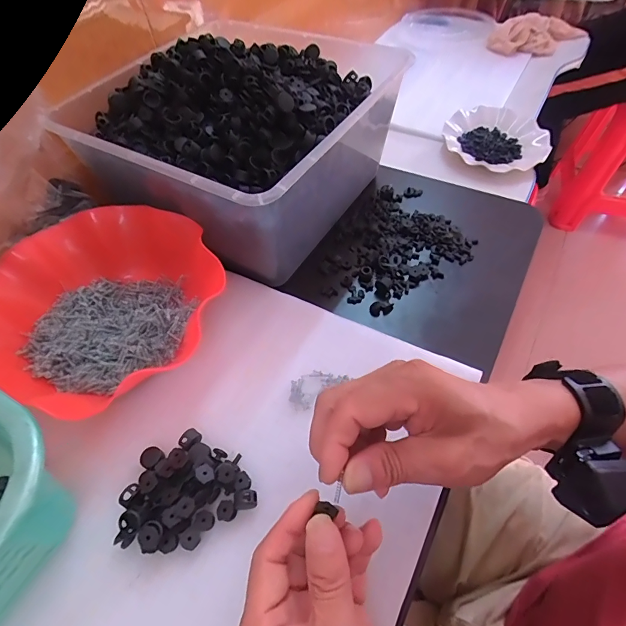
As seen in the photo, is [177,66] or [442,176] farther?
[442,176]

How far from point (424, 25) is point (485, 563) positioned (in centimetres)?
115.8

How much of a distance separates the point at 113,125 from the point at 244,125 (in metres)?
0.160

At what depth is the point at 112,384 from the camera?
342 millimetres

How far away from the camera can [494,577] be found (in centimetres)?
37.0

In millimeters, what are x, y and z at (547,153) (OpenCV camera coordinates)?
(425, -289, 710)

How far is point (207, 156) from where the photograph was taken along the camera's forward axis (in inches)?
14.69

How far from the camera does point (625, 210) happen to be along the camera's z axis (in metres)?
1.388

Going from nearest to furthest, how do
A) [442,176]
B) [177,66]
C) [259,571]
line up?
[259,571] < [177,66] < [442,176]

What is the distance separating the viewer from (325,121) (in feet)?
1.159

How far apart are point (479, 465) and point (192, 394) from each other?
9.62 inches

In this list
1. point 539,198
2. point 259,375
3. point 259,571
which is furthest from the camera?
point 539,198

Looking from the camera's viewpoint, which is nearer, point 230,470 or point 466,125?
point 230,470

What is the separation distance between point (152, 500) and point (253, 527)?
0.263 ft

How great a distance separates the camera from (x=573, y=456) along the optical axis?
25.2 centimetres

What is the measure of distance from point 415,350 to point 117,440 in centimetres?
27.5

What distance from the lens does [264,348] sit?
14.67 inches

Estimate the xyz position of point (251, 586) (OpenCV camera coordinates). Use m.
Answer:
(-0.033, 0.147, 0.211)

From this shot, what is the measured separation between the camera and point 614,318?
1711mm

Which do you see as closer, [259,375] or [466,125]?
[259,375]

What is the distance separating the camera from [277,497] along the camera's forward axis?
29.6 cm

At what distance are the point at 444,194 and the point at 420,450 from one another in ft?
1.267

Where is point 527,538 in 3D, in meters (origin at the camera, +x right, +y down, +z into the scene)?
(0.205, 0.214, 0.373)
